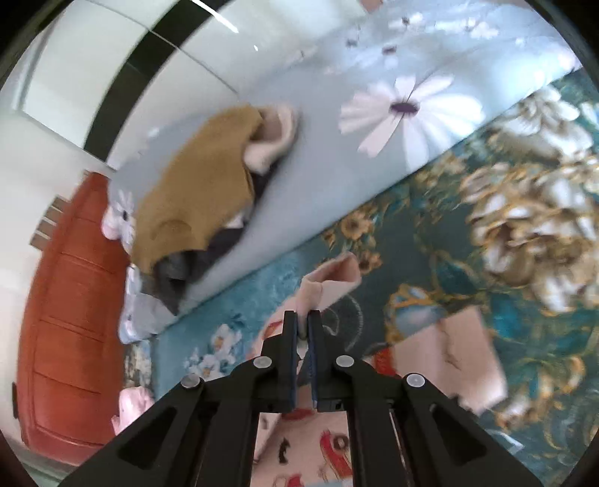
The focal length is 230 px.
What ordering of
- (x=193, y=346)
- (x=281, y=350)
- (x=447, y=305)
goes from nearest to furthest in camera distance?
1. (x=281, y=350)
2. (x=447, y=305)
3. (x=193, y=346)

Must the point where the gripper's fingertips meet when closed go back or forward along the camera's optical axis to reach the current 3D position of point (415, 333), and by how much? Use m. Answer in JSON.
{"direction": "forward", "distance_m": 0.063}

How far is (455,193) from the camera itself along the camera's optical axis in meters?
0.215

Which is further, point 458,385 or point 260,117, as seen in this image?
point 260,117

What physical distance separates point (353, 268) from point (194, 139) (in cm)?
40.9

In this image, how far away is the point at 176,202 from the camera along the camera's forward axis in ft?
1.211

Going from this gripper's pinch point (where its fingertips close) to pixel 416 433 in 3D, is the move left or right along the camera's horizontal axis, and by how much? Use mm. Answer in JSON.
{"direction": "right", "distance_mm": 33}

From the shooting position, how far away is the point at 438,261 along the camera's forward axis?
20.6cm

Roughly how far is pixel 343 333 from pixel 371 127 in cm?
26.6

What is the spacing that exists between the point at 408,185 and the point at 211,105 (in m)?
1.080

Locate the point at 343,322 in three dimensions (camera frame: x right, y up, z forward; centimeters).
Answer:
(5.0, -7.8, 25.2)

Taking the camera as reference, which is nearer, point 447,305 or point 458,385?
point 458,385

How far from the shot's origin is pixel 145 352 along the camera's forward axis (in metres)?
0.608

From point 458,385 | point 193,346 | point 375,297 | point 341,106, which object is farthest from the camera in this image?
point 193,346

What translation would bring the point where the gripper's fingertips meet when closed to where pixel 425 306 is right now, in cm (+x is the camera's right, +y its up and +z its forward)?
(12.3, -1.5, 7.0)

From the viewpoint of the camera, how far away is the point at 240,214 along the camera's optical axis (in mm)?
361

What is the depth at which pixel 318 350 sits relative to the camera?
0.090m

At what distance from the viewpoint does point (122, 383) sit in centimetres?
69.0

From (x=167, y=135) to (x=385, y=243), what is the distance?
39.15 inches

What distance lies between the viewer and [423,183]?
0.246 m

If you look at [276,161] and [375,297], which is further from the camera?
[276,161]

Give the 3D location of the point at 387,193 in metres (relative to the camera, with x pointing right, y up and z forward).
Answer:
(0.114, 0.079, 0.275)

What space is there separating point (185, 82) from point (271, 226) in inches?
40.50

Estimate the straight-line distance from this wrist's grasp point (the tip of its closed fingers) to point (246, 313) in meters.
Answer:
0.257

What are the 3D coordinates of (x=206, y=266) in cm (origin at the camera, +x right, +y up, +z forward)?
(-16.8, -2.2, 39.5)

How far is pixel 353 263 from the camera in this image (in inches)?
6.73

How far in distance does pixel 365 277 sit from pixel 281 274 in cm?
13.5
